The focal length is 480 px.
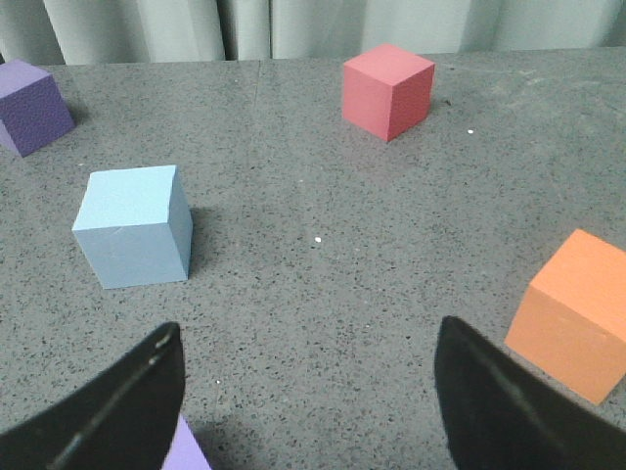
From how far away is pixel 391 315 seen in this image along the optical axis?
0.33 meters

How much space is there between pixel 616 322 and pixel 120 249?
11.52 inches

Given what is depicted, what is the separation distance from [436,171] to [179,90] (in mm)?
301

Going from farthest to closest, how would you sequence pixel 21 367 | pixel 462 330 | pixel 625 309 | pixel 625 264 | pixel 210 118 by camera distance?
pixel 210 118 → pixel 21 367 → pixel 625 264 → pixel 625 309 → pixel 462 330

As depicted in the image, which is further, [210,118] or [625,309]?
[210,118]

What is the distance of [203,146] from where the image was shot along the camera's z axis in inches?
18.44

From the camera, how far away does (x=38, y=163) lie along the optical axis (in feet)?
1.49

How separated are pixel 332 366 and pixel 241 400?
0.06 metres

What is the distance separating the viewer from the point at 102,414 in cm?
7.6

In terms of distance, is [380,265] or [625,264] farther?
[380,265]

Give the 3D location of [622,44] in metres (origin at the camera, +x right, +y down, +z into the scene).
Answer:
(0.396, -0.227, 0.615)

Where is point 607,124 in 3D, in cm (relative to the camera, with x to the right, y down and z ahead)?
(28.9, -9.6, 47.2)

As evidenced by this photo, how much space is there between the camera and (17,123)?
44.4 centimetres

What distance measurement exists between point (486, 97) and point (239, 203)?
0.961 ft

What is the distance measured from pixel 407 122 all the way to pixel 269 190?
0.510ft

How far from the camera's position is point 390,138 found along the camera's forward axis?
1.521 ft

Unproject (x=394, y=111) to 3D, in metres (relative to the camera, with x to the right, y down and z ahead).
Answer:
(0.078, -0.103, 0.444)

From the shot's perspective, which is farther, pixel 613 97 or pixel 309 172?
pixel 613 97

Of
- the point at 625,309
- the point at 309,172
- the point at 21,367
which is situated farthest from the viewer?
the point at 309,172

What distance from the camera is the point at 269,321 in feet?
1.07

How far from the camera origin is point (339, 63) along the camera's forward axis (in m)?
0.58

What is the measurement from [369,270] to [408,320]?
0.05m

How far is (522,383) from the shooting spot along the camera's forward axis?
0.08m
